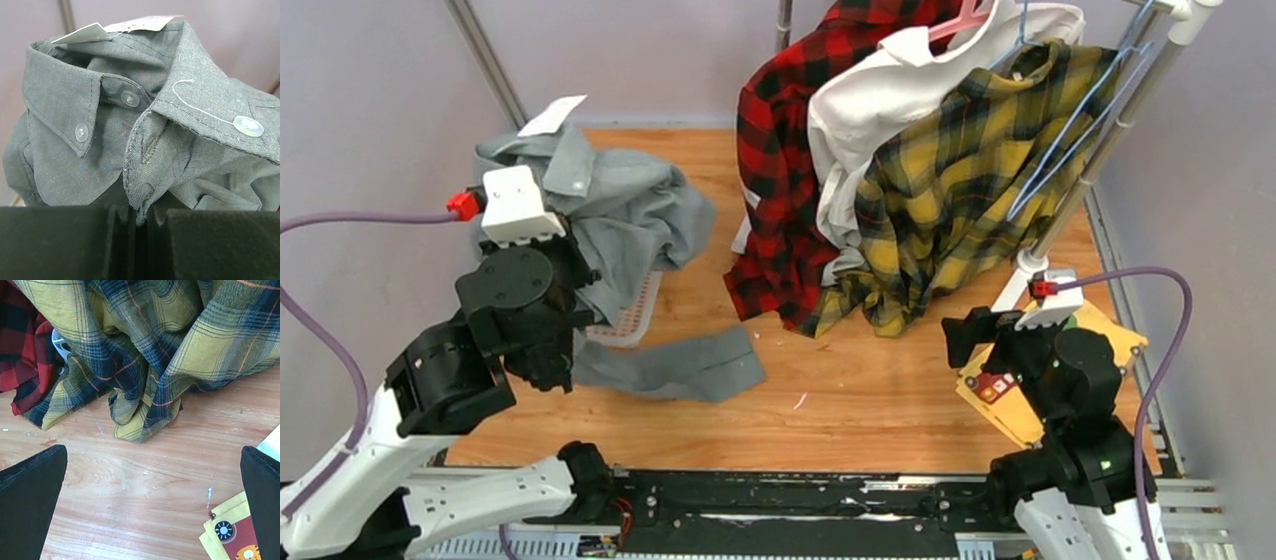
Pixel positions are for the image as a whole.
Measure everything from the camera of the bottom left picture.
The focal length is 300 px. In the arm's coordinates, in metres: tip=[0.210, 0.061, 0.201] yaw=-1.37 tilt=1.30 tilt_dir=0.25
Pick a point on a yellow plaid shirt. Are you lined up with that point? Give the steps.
Yellow plaid shirt: pixel (175, 319)
Going straight down, the gripper lands at: (188, 505)
Error right in the image ≈ 0.002 m
Error up in the image ≈ 0.167 m
Image right, in the arm's axes = (cos(yaw), sin(yaw)) = (cos(-1.37), sin(-1.37)) = (0.199, -0.980)
Image up, in the arm's axes = (-sin(yaw), cos(yaw)) = (0.980, 0.199)
Move = error right * image right + error up * image up = 0.002 * (0.199, -0.980) + 0.167 * (0.980, 0.199) = (0.164, 0.031) m
New position = tip + move = (0.210, 0.061) + (0.164, 0.031) = (0.374, 0.092) m
Distance to move = sqrt(0.164^2 + 0.031^2) = 0.167 m
Lined up (within 0.02 m)? 0.167 >= 0.02, so no
